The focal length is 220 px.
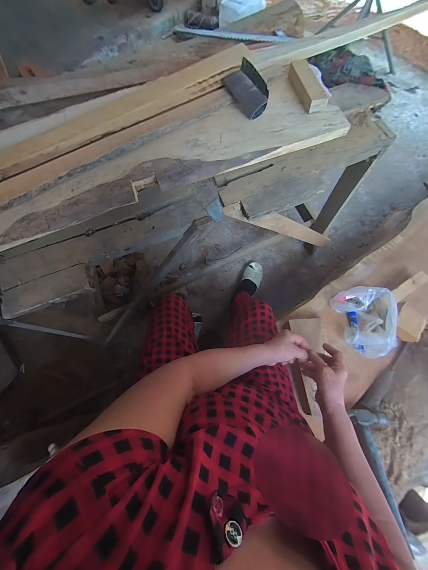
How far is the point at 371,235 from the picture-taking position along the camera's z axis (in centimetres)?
113.7

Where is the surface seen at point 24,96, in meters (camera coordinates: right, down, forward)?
(-0.462, -0.458, 0.539)

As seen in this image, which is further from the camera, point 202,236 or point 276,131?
point 202,236

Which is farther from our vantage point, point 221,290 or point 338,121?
point 221,290

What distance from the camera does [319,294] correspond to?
719 millimetres

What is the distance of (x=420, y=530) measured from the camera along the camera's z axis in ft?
2.582

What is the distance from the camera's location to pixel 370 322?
651 millimetres

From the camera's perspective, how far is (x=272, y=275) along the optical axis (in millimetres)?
1121

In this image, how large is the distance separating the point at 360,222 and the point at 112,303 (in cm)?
135.9

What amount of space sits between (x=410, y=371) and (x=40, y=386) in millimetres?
1414

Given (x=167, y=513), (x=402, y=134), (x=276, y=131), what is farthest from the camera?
(x=402, y=134)

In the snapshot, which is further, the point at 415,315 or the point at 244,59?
the point at 415,315

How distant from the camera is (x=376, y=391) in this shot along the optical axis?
23.28 inches

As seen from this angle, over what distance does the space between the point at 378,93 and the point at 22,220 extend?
31.66 inches

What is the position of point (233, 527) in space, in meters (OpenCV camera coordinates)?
(0.013, 0.167, 0.152)

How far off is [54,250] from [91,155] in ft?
0.732

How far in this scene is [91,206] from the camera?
41.6 cm

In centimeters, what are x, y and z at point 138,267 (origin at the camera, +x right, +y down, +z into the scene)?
(-35.9, -8.2, 106.2)

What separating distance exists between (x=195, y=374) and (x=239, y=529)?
20.3 cm

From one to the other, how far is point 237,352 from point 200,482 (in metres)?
0.258

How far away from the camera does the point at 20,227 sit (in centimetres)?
40.3

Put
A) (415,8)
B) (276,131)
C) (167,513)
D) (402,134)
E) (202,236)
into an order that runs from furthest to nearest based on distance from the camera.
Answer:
(402,134) > (202,236) > (415,8) > (276,131) > (167,513)

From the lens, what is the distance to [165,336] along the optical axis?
536 millimetres
